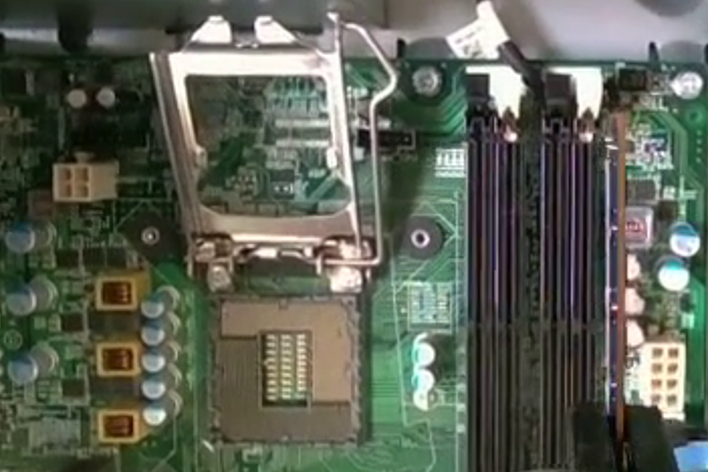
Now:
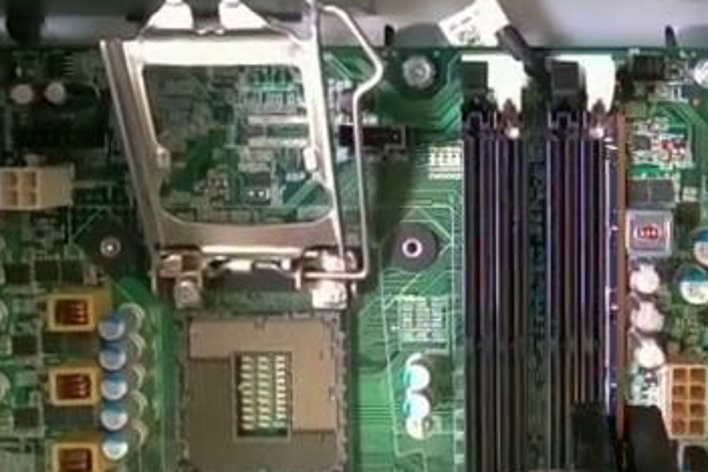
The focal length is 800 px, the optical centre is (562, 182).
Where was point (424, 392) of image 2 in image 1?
[430, 368]
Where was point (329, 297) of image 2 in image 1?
[346, 282]
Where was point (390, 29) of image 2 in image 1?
[402, 42]
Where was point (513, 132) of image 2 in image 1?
[511, 136]
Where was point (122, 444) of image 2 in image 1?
[160, 411]
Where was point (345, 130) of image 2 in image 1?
[363, 133]
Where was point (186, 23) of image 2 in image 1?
[225, 38]
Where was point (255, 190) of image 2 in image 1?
[280, 186]
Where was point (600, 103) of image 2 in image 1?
[588, 111]
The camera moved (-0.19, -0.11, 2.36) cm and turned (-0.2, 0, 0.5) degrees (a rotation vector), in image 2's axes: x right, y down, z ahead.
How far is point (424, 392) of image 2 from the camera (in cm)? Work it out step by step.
In image 1: (430, 368)
Lens distortion: small
Corrected for the turn = (430, 368) rotated by (0.2, 0, -0.5) degrees = (432, 366)
Disparity in y = 366 - 392 = -26 px
Pixels from centre = 366 - 182 = 184 px
Depth = (focal length * move down - pixels from centre * move ahead) / disparity = (800 * (-0.11) - 184 * 2.36) / (-26) = (-88 - 434.24) / (-26) = -522.24 / (-26) = 20.1 cm
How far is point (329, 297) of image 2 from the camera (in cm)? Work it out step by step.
In image 1: (346, 282)
Lens distortion: small
Corrected for the turn = (346, 282) rotated by (0.2, 0, -0.5) degrees = (347, 281)
Disparity in x = 347 - 329 = 18 px
Pixels from centre = 347 - 562 = -215 px
Depth = (focal length * move right - pixels from centre * move ahead) / disparity = (800 * (-0.19) - (-215) * 2.36) / 18 = (-152 - (-507.4)) / 18 = 355.4 / 18 = 19.7 cm
